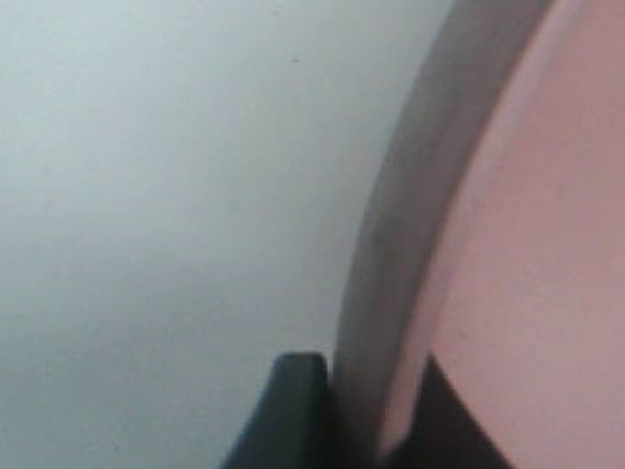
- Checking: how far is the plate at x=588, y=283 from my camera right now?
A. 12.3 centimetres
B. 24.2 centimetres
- A
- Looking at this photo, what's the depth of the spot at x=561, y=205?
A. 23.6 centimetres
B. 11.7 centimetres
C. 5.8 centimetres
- B
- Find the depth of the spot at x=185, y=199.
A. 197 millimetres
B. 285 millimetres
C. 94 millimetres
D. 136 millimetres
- A
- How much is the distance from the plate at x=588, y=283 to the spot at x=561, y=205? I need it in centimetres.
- 1.2 centimetres.
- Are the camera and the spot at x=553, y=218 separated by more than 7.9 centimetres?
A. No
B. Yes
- B
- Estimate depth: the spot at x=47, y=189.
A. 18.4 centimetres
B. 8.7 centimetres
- A
